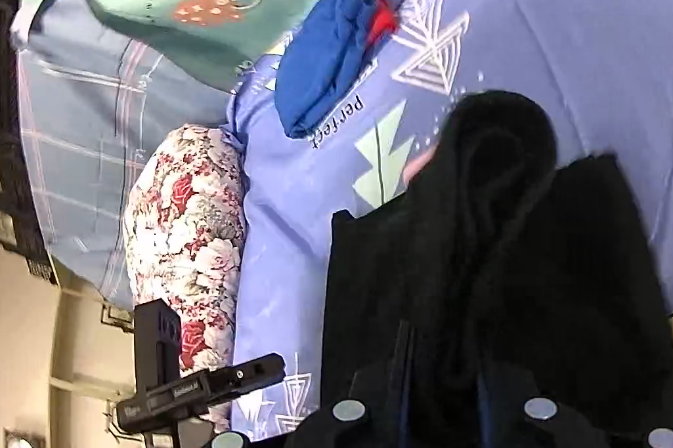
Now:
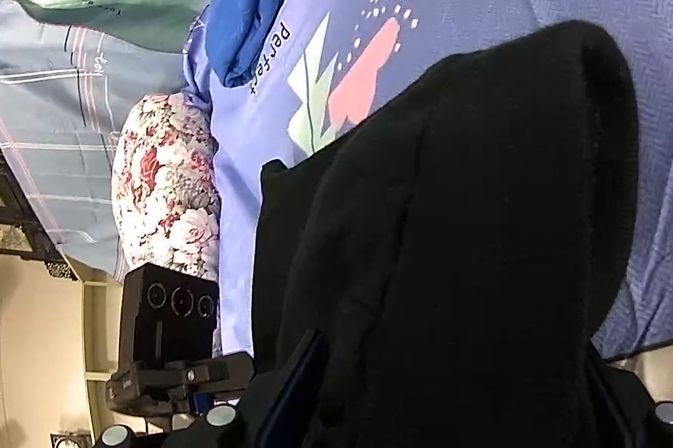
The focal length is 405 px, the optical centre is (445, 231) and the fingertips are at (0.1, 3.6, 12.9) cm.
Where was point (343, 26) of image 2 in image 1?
[421, 114]
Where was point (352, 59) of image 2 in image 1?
[430, 143]
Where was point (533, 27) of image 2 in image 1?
[580, 153]
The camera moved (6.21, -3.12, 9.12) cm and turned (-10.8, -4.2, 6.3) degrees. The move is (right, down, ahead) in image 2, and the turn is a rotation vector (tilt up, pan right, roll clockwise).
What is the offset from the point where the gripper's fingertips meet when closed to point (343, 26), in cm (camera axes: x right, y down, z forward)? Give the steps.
In image 1: (421, 114)
Lens distortion: too large to triangulate
Depth by eye ≈ 26.1 cm
Right of the camera ≈ -7.5 cm
Down from the camera ≈ -14.9 cm
Offset = (right, down, depth) - fingertips = (-7.5, -14.9, 26.1) - (0.1, 3.6, 12.9) = (-7.6, -18.5, 13.2) cm
Would closing now pinch that exact spot? no
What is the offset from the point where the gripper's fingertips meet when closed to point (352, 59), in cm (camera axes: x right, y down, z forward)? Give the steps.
In image 1: (430, 143)
Lens distortion: too large to triangulate
Depth by eye ≈ 24.7 cm
Right of the camera ≈ -6.2 cm
Down from the camera ≈ -11.5 cm
Offset = (right, down, depth) - fingertips = (-6.2, -11.5, 24.7) - (0.1, 3.6, 12.9) = (-6.3, -15.1, 11.8) cm
Would closing now pinch that exact spot? no
